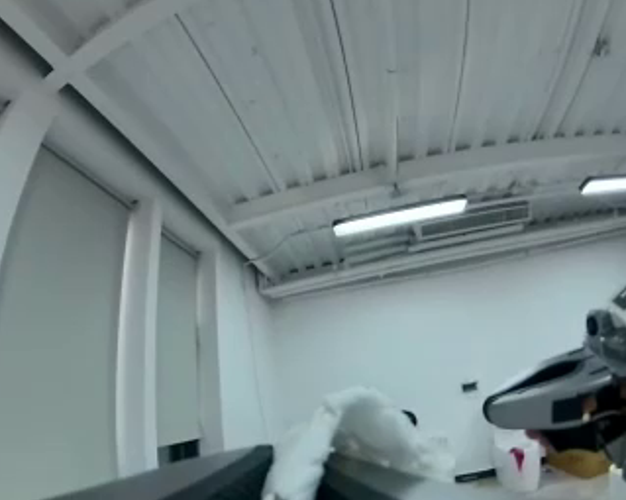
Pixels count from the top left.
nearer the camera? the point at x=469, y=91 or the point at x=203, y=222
The point at x=469, y=91.
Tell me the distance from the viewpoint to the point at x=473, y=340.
About 304 centimetres.
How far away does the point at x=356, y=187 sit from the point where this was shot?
About 241 centimetres.
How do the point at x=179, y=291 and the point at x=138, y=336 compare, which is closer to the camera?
The point at x=138, y=336.
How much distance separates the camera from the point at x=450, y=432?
About 266 centimetres.
